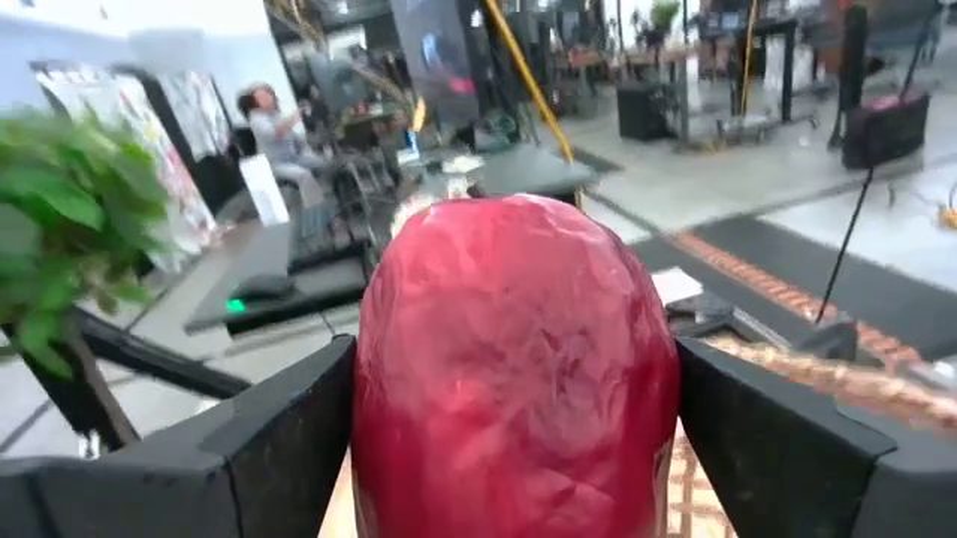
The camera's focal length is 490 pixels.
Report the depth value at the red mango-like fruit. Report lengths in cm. 7.6
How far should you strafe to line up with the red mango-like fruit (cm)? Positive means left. 0.4
